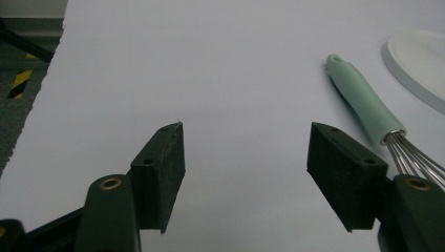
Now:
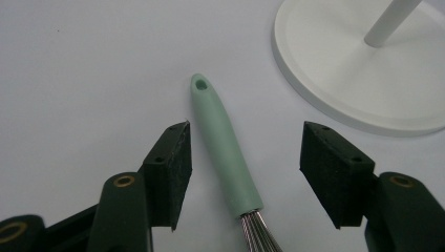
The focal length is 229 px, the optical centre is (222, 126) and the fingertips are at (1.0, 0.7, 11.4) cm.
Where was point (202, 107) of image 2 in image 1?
[342, 72]
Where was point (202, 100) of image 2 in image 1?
[341, 67]
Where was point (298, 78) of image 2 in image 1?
[411, 77]
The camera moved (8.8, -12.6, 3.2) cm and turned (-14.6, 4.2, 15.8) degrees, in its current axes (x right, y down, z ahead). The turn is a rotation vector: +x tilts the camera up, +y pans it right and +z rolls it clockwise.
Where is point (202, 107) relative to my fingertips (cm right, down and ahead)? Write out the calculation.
Same point in image 1: (342, 72)
Lens distortion: small
Corrected for the turn = (342, 72) rotated by (14.6, -4.2, -15.8) degrees = (305, -24)
Parallax in y = -24 - 107 = -131 px
Pixels from centre = -24 - 126 = -150 px
Depth = (focal length · move down - pixels from centre · move ahead) / parallax = (229 · (-12.6) - (-150) · 3.2) / (-131) = (-2885.4 - (-480)) / (-131) = -2405.4 / (-131) = 18.4 cm
Right of the camera = (x - centre x) · depth / focal length = (202 - 222) · 18.4 / 229 = -1.6 cm
Down from the camera = (y - centre y) · depth / focal length = (107 - 126) · 18.4 / 229 = -1.5 cm
Offset = (right, down, depth) - fingertips = (-1.6, -1.5, 18.4) - (1.0, 0.7, 11.4) = (-2.6, -2.2, 7.0) cm
Is that point where the fingertips would close? no
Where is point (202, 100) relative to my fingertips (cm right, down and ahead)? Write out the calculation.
Same point in image 1: (341, 67)
Lens distortion: small
Corrected for the turn = (341, 67) rotated by (14.6, -4.2, -15.8) degrees = (303, -29)
Parallax in y = -29 - 100 = -129 px
Pixels from centre = -29 - 126 = -155 px
Depth = (focal length · move down - pixels from centre · move ahead) / parallax = (229 · (-12.6) - (-155) · 3.2) / (-129) = (-2885.4 - (-496)) / (-129) = -2389.4 / (-129) = 18.5 cm
Right of the camera = (x - centre x) · depth / focal length = (202 - 222) · 18.5 / 229 = -1.6 cm
Down from the camera = (y - centre y) · depth / focal length = (100 - 126) · 18.5 / 229 = -2.1 cm
Offset = (right, down, depth) - fingertips = (-1.6, -2.1, 18.5) - (1.0, 0.7, 11.4) = (-2.6, -2.8, 7.1) cm
Is that point where the fingertips would close? no
